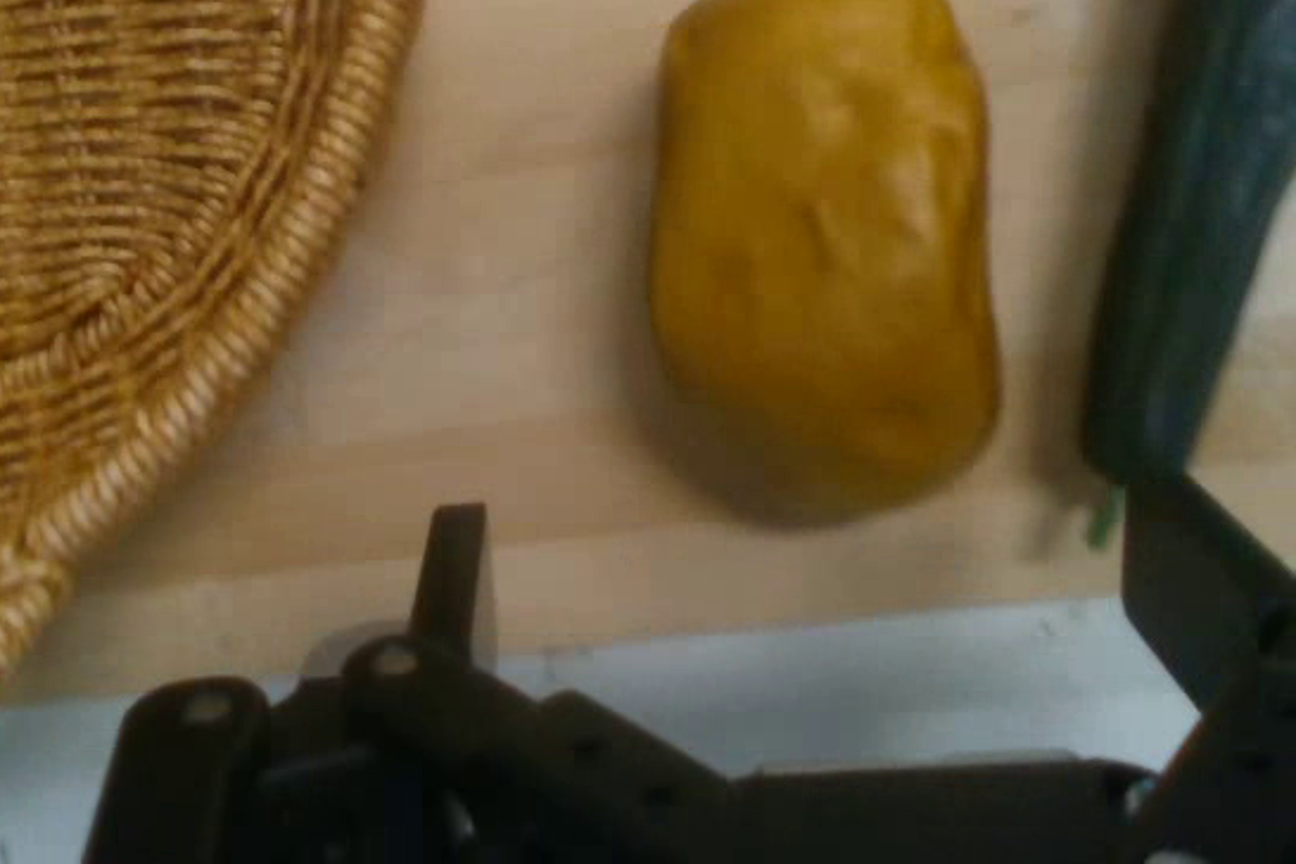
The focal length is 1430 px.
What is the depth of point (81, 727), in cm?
29.2
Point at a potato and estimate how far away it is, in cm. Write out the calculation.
Position in the image: (822, 233)
Endpoints: (651, 242), (985, 226)
Span in the image = sqrt((985 - 651)^2 + (242 - 226)^2) = 334 px
True span ≈ 5.2 cm
Depth = focal length * true span / span in the image = 1430 * 5.2 / 334 = 22.3 cm
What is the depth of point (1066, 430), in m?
0.26
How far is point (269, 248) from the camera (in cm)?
22.1
